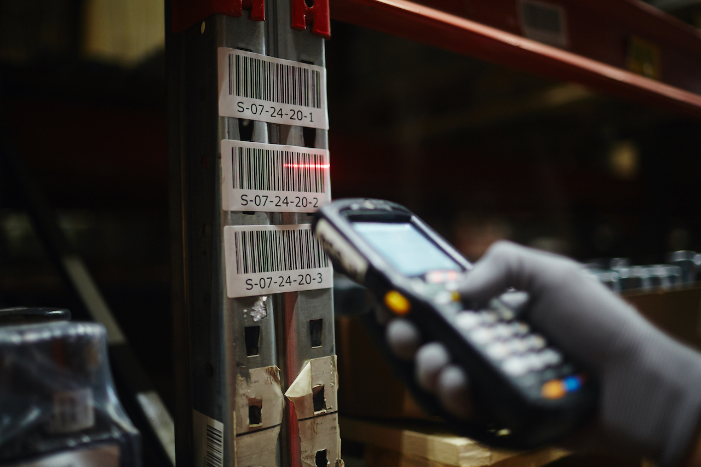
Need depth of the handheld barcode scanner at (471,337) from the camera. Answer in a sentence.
The handheld barcode scanner at (471,337) sits about 329 mm away.
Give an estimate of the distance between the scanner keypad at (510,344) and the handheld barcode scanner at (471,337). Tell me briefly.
Estimated: 28 mm.
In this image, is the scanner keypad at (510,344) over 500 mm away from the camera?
nope
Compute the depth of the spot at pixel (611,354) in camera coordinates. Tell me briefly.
Approximately 343 mm.
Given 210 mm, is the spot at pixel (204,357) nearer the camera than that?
nope
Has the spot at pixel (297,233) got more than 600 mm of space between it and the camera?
nope
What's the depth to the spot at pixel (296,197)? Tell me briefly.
Depth: 444 mm.
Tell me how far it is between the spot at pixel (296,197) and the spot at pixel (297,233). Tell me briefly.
Roughly 26 mm in a straight line.
